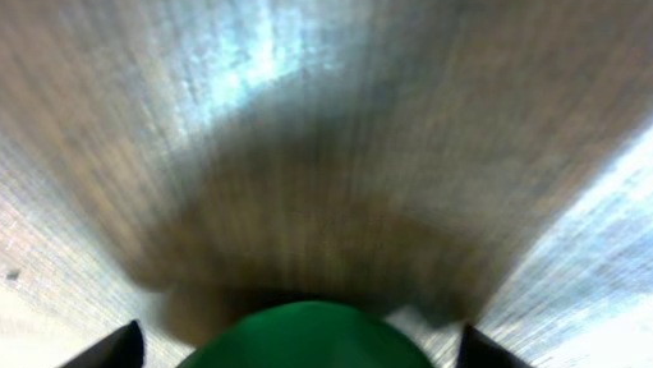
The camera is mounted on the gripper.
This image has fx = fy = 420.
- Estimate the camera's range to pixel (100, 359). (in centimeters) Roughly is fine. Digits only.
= 7
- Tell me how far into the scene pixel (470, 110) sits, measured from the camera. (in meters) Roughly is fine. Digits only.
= 0.04
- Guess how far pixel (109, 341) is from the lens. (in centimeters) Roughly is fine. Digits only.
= 8
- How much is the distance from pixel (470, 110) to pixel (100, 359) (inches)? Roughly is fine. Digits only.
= 3
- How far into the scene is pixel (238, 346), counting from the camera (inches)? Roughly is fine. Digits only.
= 3
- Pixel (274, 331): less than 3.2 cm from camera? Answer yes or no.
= No
